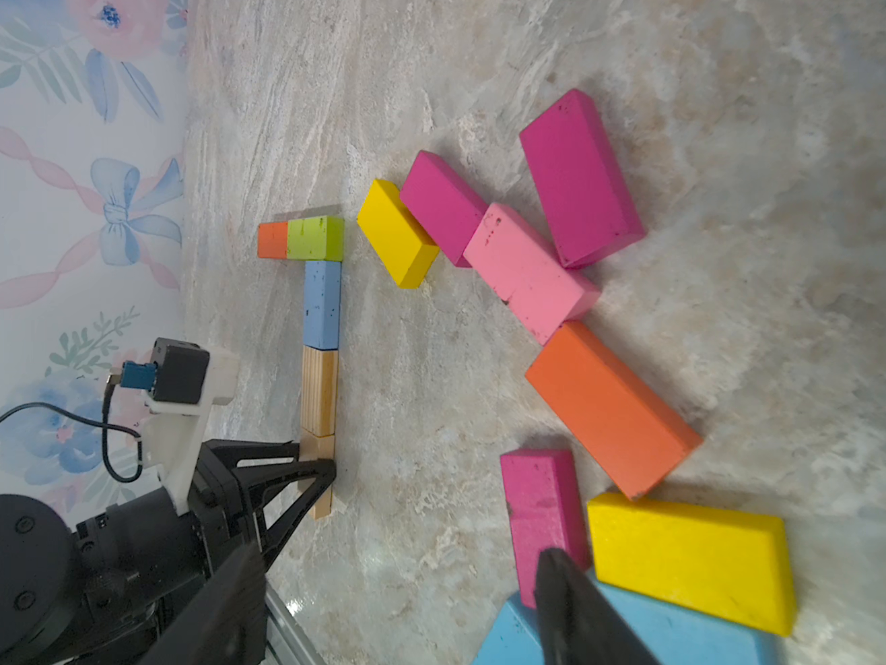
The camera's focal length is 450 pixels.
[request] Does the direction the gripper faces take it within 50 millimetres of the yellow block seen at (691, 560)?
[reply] No
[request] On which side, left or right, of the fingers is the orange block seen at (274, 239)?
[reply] left
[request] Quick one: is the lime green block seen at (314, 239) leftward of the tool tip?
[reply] Yes
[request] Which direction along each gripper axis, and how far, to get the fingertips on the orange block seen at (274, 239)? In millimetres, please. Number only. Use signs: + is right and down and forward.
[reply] (-117, 32, 312)
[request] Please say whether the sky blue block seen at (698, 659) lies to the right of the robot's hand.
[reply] Yes
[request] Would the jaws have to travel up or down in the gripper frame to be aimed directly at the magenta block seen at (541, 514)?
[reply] down
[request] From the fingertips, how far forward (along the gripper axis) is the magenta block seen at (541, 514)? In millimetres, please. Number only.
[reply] 73
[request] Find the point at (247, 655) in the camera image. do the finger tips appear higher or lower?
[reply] Higher
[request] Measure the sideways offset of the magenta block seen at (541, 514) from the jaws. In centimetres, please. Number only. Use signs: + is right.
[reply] 6
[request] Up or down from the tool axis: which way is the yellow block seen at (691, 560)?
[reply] down
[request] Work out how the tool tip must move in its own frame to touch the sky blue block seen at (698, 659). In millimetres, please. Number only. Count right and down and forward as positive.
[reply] (94, 71, 23)
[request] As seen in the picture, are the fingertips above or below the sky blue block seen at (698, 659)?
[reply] Above
